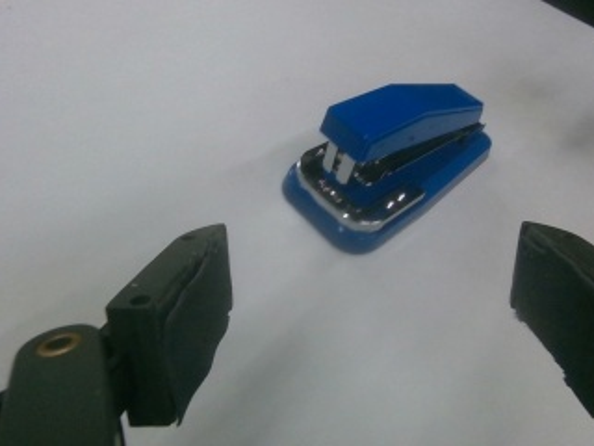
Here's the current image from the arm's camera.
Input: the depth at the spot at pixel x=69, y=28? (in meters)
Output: 0.261
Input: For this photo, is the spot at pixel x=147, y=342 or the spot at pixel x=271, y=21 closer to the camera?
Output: spot at pixel x=147, y=342
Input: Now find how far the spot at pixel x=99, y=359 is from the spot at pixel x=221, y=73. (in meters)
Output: 0.228
